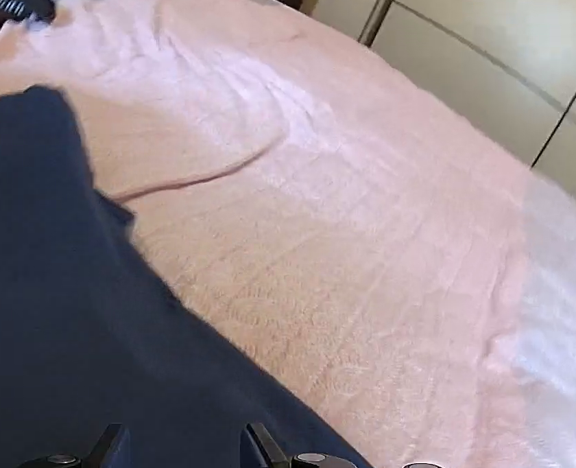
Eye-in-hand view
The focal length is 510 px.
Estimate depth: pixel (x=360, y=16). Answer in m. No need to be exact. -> 2.0 meters.
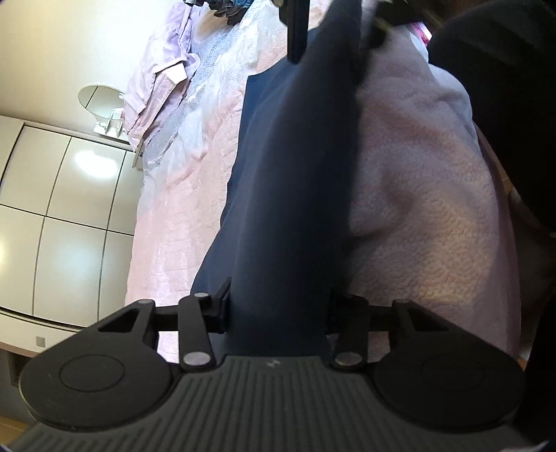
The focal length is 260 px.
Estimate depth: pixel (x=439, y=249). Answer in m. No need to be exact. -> 0.1 meters.
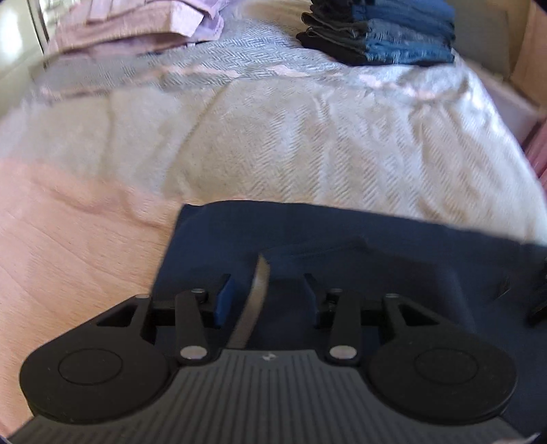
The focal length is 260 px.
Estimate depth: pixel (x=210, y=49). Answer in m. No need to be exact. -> 0.4 meters.
